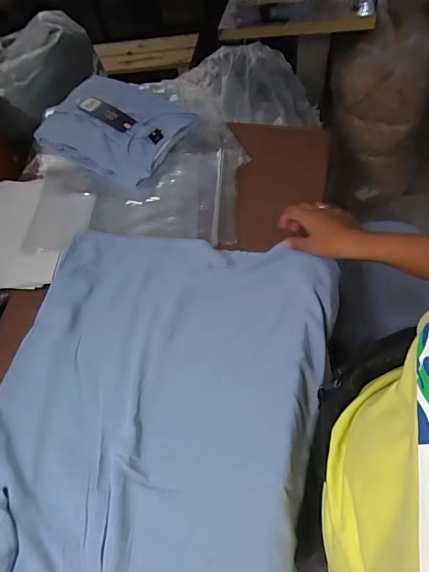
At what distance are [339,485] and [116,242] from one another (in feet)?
1.611

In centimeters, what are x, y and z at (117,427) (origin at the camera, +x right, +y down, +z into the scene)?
(-12.3, 18.0, 47.2)

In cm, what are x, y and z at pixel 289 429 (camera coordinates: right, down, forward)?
(9.4, 18.0, 46.6)

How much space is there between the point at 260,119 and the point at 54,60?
56.6 cm

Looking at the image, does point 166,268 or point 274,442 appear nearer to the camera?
point 274,442

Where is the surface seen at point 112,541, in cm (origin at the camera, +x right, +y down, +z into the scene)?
(-11.3, 28.1, 40.8)

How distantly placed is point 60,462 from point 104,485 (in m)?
0.067

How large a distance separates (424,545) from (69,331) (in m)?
0.506

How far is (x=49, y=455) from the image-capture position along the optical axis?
0.463 metres

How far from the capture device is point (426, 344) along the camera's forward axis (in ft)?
0.755

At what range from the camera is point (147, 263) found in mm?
614

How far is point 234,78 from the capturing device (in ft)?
2.892

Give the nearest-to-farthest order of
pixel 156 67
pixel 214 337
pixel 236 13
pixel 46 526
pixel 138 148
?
pixel 46 526
pixel 214 337
pixel 138 148
pixel 236 13
pixel 156 67

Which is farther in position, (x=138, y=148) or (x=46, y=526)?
(x=138, y=148)

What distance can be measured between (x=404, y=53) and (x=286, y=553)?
1.301 meters

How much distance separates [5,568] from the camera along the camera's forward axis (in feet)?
1.273

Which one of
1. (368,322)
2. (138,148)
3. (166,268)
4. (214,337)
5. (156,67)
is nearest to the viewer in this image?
(214,337)

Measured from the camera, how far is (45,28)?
0.946 meters

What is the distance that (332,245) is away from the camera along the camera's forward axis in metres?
0.494

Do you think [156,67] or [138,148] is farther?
[156,67]

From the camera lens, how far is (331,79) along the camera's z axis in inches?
52.28

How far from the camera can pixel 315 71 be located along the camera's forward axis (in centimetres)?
140.1

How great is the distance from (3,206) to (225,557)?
74.8cm
